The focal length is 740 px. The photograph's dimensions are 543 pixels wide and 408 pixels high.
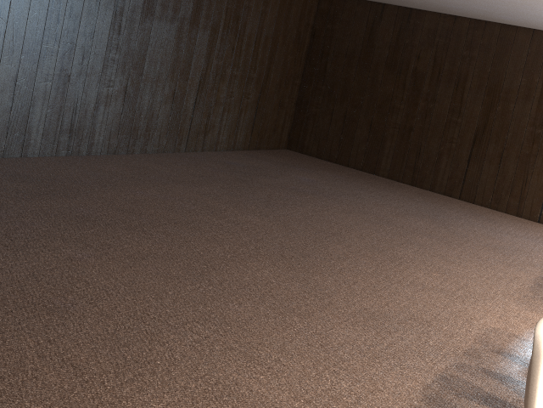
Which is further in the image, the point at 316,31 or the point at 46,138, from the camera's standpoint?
the point at 316,31

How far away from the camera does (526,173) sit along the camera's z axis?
9.77 metres

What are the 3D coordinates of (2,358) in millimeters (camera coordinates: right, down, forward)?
(-1136, 643, 3241)

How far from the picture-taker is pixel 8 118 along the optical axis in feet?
22.1

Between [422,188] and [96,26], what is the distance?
5253 mm

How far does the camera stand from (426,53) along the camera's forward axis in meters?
10.3

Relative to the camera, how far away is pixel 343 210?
7835mm

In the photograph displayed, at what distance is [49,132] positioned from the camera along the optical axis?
23.7ft

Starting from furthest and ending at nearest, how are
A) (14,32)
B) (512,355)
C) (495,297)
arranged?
(14,32) > (495,297) > (512,355)

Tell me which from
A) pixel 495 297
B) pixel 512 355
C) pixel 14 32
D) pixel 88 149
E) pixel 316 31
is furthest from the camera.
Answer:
pixel 316 31

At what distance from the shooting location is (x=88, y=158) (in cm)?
763

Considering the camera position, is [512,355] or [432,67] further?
[432,67]

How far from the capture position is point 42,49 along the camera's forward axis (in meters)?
6.83

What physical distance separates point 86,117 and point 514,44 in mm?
5680

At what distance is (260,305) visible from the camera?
4530 millimetres

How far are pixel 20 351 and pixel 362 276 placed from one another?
2.87m

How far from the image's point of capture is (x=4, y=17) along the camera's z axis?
251 inches

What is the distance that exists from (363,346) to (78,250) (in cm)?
189

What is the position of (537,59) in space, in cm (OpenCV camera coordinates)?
(349, -189, 957)

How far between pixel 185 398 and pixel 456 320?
2425mm

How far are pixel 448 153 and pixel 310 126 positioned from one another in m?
2.17

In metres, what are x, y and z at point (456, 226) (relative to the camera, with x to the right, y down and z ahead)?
(2.05, 0.24, 8.30)

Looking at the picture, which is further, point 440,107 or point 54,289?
point 440,107
